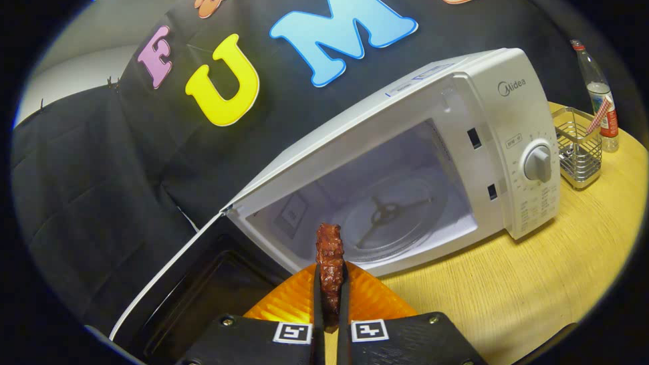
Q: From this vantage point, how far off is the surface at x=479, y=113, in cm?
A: ~13.7 cm
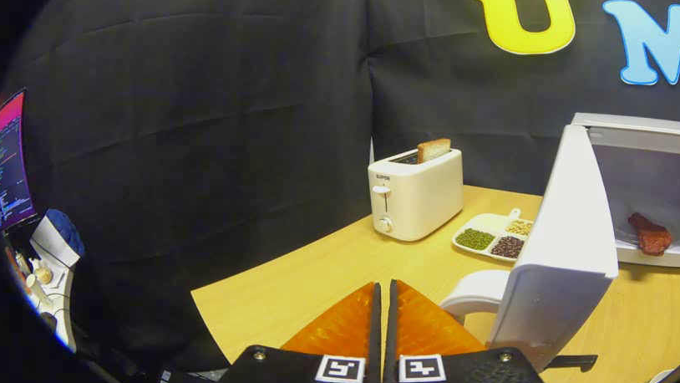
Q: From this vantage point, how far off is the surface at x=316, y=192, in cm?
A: ~91.9 cm
